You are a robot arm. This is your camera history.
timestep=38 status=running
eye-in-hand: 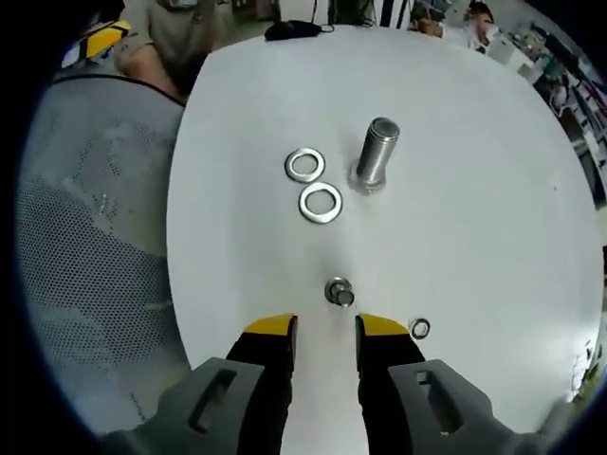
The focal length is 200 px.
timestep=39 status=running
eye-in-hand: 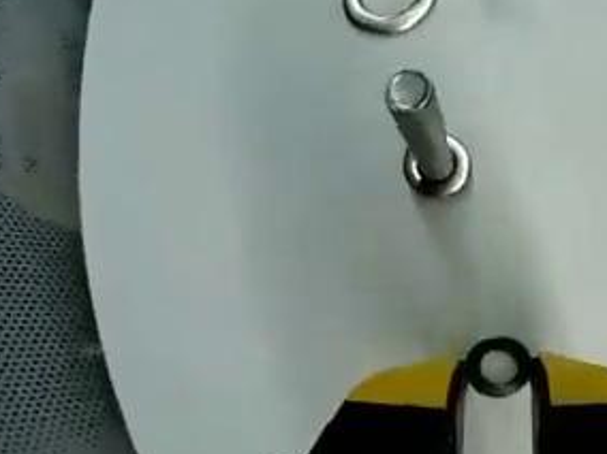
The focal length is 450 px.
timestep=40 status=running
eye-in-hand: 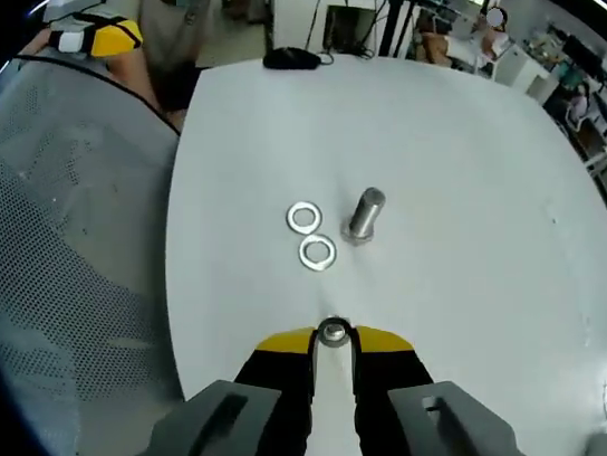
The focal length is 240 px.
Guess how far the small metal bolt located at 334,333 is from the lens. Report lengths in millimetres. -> around 121 mm
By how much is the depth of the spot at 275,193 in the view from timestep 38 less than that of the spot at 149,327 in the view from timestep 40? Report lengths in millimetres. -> 25 mm
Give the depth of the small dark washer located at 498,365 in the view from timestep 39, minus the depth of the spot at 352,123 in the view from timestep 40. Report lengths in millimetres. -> -192 mm
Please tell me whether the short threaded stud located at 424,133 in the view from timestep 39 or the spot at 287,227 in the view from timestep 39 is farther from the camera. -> the spot at 287,227 in the view from timestep 39
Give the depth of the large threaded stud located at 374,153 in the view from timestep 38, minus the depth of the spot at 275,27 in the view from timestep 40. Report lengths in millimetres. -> -1346 mm
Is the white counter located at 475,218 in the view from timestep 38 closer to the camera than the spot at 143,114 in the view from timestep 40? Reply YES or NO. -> YES
